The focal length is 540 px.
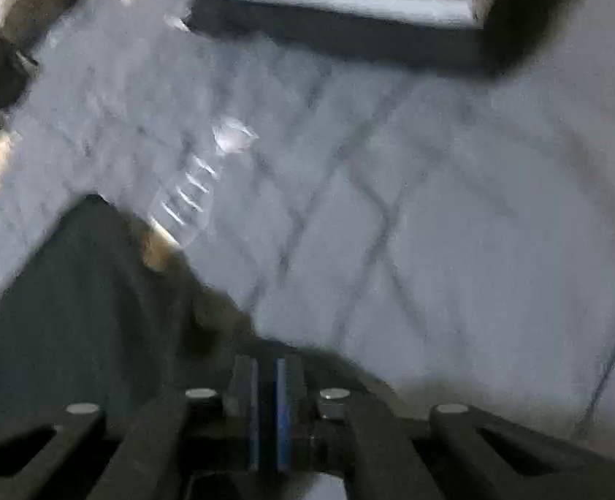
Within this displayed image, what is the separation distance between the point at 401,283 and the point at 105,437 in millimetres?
160

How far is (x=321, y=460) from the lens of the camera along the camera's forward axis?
0.317 ft

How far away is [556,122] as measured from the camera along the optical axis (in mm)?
222

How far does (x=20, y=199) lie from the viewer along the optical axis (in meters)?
0.579

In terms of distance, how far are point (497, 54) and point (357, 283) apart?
133 millimetres

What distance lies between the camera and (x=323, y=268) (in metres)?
0.253

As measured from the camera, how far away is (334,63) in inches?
13.69

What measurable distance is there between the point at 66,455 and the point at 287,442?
4.3 cm

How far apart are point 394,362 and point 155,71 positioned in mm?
437

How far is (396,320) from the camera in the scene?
0.217 m

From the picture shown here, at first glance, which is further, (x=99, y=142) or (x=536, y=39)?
(x=99, y=142)

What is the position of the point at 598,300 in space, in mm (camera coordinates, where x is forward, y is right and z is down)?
(176, 105, 18)

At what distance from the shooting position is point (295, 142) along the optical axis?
1.040ft

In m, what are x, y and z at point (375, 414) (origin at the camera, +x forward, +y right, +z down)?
(0.093, 0.012, 0.029)

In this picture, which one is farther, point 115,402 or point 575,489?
point 115,402

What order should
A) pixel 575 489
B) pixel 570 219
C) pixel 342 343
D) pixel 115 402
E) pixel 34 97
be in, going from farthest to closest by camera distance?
pixel 34 97
pixel 115 402
pixel 342 343
pixel 570 219
pixel 575 489

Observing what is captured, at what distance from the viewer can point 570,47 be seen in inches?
9.36

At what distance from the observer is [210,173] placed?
1.161ft

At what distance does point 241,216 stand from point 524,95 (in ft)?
0.554

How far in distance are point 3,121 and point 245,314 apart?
85.5 centimetres

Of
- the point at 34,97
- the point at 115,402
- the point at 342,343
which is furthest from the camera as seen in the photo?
the point at 34,97

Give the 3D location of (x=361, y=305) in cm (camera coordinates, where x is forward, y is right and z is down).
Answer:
(23.0, 2.3, 2.4)

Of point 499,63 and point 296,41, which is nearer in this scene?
point 499,63
